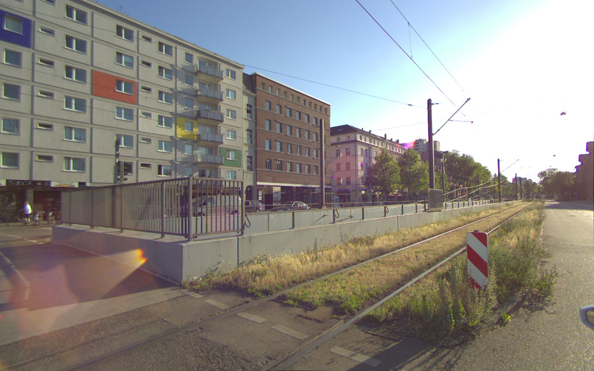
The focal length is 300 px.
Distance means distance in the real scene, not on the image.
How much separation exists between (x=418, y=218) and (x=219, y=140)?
31594 millimetres

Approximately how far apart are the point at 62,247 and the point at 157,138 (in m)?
29.4

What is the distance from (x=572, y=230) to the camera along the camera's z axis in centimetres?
1342

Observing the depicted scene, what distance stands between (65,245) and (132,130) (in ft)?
91.1

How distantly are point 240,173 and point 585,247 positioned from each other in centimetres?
3962

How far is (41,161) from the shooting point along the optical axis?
2720cm

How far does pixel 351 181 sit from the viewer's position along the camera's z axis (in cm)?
7334

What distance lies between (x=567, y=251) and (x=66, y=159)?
36.1m

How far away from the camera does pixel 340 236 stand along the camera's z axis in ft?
31.5

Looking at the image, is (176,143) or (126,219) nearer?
(126,219)

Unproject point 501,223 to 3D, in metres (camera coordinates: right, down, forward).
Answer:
(7.90, 1.33, 11.92)

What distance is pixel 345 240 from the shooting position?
980 cm

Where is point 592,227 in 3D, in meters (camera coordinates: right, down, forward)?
(14.36, 1.86, 14.89)

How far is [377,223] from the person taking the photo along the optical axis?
466 inches

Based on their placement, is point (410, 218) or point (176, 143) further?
point (176, 143)

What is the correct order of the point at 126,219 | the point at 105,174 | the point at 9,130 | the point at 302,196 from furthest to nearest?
the point at 302,196 > the point at 105,174 > the point at 9,130 > the point at 126,219

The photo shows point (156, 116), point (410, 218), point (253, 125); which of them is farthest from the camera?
point (253, 125)

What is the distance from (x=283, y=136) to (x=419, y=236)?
1685 inches

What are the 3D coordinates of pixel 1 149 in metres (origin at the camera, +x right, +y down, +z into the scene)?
(-24.73, -3.03, 25.28)

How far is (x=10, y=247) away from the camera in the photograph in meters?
9.04

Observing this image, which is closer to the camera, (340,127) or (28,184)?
(28,184)

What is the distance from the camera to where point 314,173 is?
193 ft

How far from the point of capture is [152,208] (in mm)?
6424
